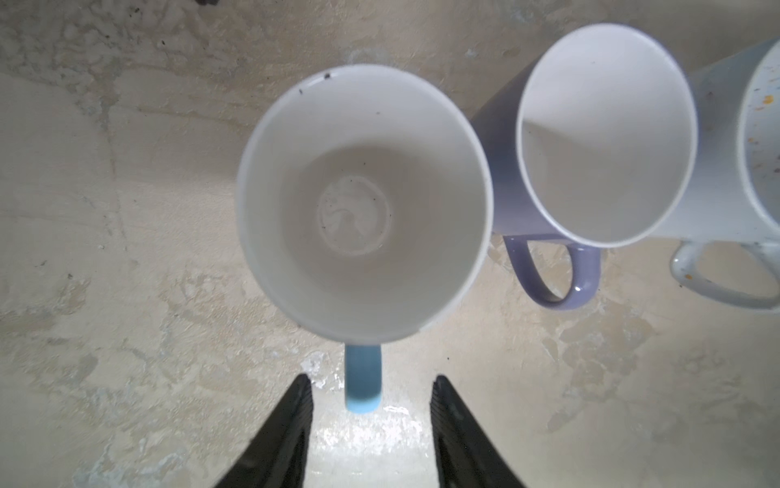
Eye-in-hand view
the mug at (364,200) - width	8 cm
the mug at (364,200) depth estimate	19 cm
